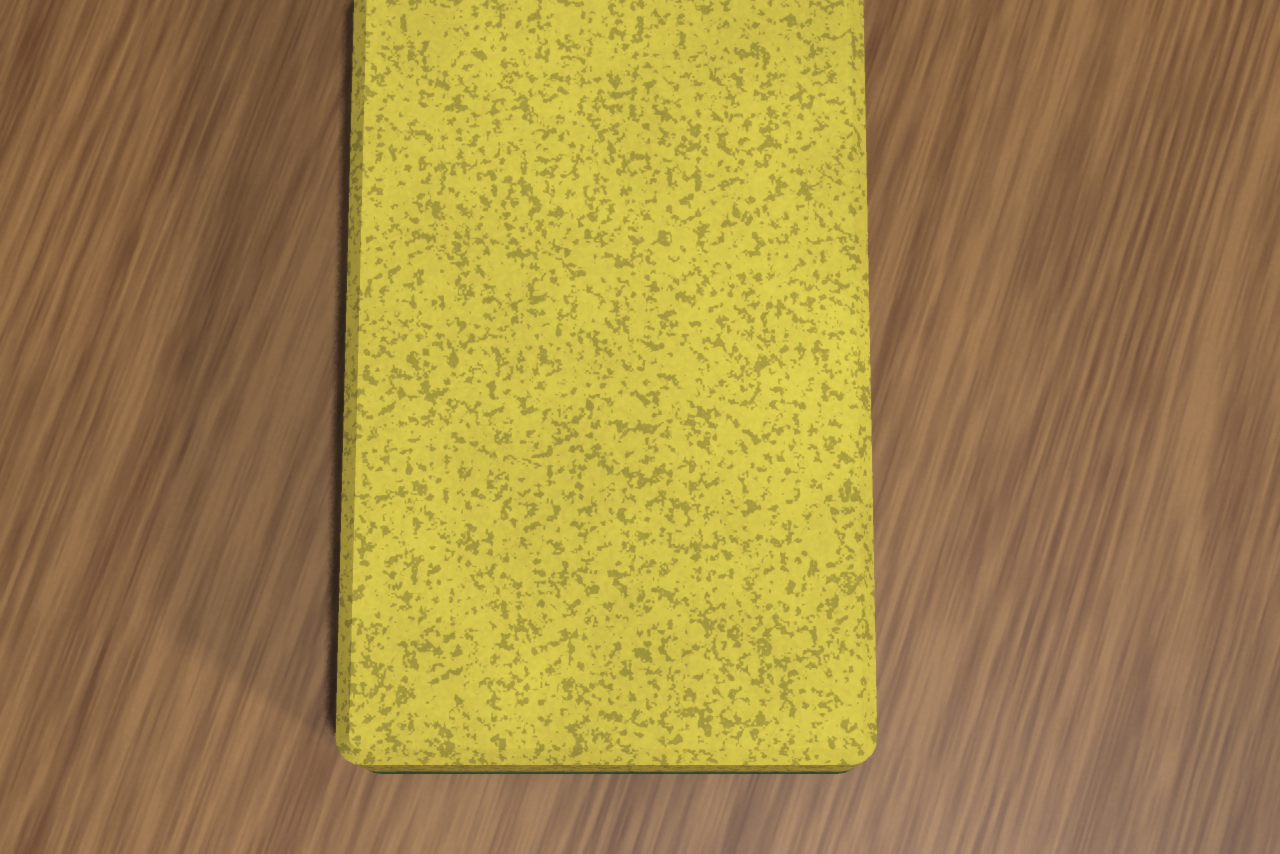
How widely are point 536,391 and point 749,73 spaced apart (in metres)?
0.053

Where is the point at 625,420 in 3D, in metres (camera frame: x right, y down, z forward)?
(-0.002, -0.001, 0.315)

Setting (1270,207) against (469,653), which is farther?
(1270,207)

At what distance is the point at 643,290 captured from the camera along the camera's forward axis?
1.046 ft

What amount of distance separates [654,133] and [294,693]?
0.305 feet

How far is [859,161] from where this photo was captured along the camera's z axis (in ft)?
1.060

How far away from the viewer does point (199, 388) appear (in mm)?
343

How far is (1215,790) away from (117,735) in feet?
0.504

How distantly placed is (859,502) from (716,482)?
0.019 m

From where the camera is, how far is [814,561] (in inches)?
12.27

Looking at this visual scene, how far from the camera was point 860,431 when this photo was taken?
31.5 cm

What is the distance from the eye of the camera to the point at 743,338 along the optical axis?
1.041ft

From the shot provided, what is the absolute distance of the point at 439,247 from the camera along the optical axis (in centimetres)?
32.0

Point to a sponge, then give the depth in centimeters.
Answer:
(607,390), 31.6 centimeters

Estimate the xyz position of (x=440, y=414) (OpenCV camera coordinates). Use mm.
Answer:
(-26, -2, 316)

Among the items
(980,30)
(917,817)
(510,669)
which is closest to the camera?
(510,669)

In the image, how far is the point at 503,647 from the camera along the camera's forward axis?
1.016 feet
